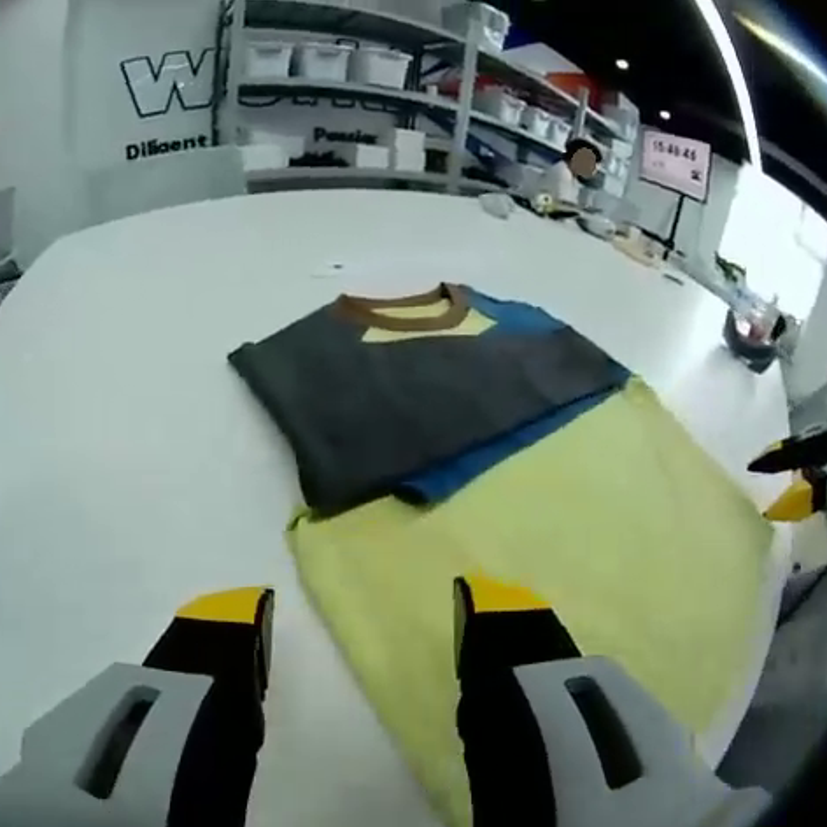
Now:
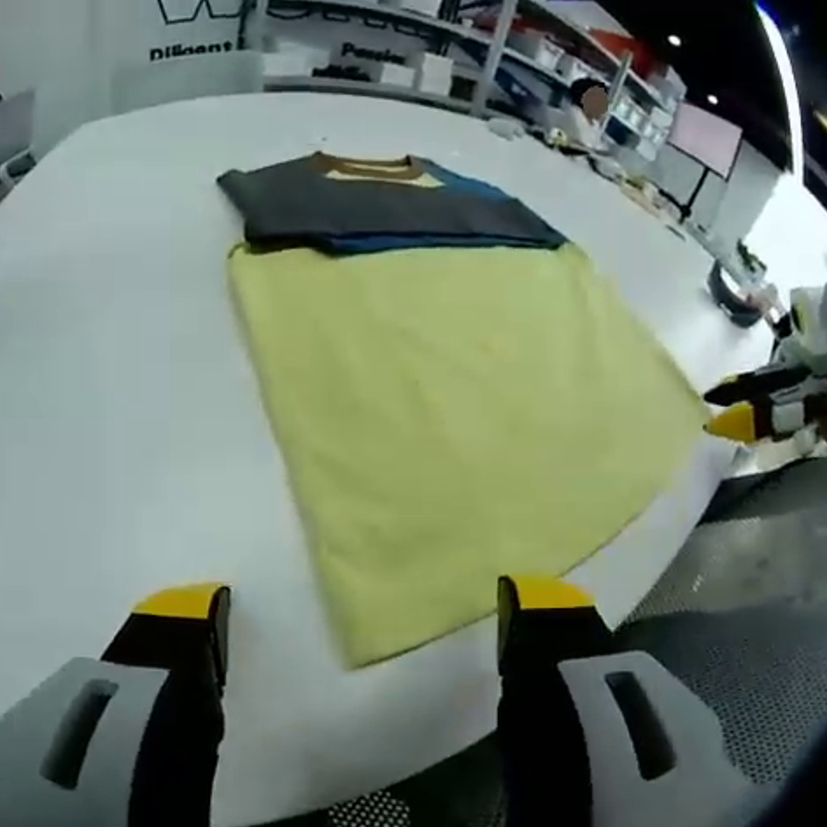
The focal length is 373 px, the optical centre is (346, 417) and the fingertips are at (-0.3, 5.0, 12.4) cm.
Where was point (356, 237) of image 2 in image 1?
[441, 467]
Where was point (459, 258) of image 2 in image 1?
[548, 460]
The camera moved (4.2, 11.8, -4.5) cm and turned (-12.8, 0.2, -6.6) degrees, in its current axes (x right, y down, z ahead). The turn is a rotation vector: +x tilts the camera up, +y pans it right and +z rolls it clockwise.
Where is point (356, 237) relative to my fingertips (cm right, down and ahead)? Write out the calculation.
Same point in image 1: (441, 467)
Lens distortion: too large to triangulate
Depth ≈ 24.4 cm
Right of the camera ≈ 0.7 cm
Down from the camera ≈ -12.9 cm
From the fingertips = (right, down, depth) - fingertips = (0.7, -12.9, 24.4) - (-0.3, 5.0, 12.4) = (1.0, -17.9, 12.0) cm
Between the fingers? no
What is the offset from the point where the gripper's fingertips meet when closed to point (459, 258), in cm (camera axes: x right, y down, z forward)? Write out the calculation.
Same point in image 1: (548, 460)
Lens distortion: too large to triangulate
Depth ≈ 26.3 cm
Right of the camera ≈ 8.9 cm
Down from the camera ≈ -12.5 cm
From the fingertips = (right, down, depth) - fingertips = (8.9, -12.5, 26.3) - (-0.3, 5.0, 12.4) = (9.2, -17.5, 13.9) cm
Between the fingers? no
